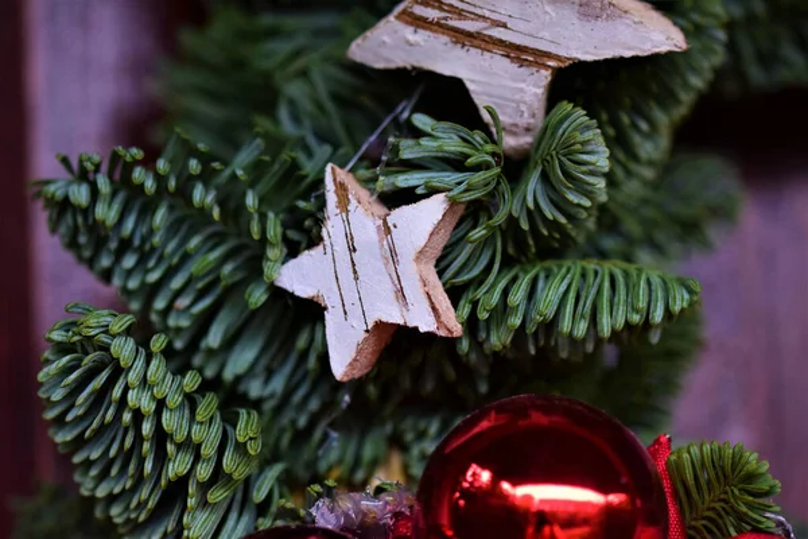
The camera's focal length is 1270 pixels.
is the wooden star ornament @ <375, 272> over 20mm wide Answer: yes
